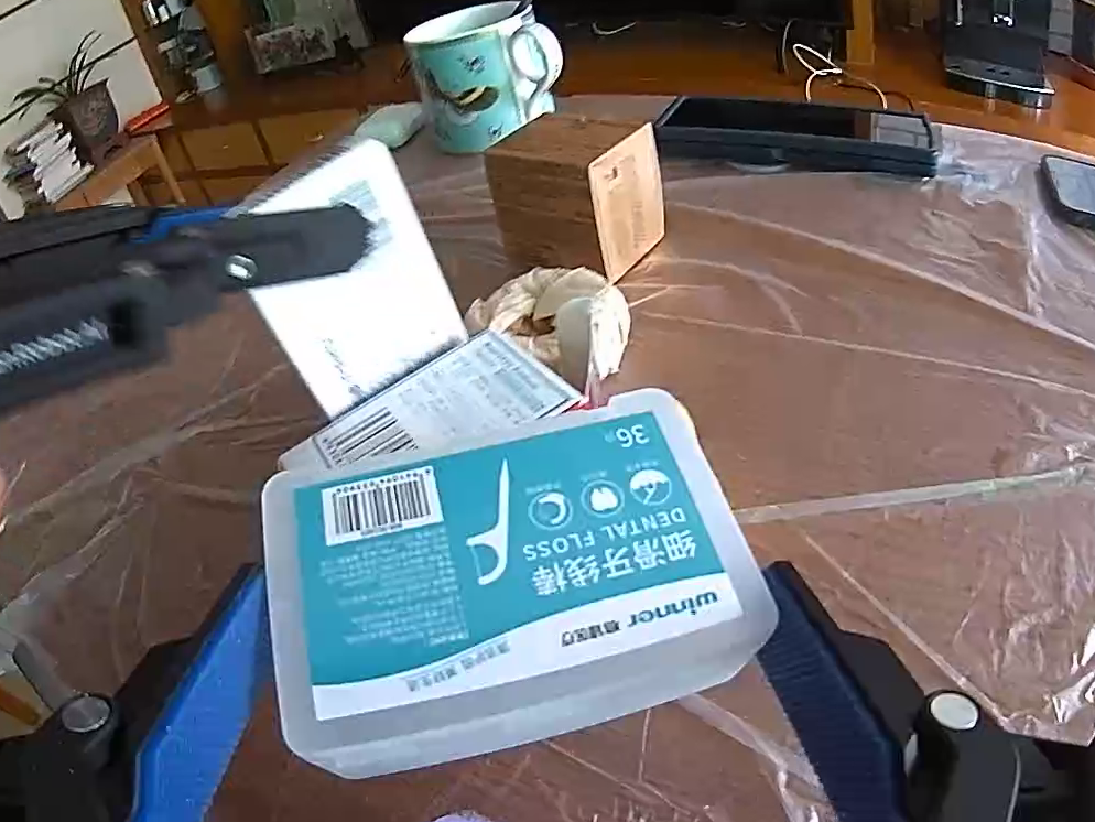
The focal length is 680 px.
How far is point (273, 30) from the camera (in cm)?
188.2
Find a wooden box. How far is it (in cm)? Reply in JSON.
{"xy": [575, 184], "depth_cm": 24.8}
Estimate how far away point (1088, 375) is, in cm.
18.3
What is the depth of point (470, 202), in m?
0.356
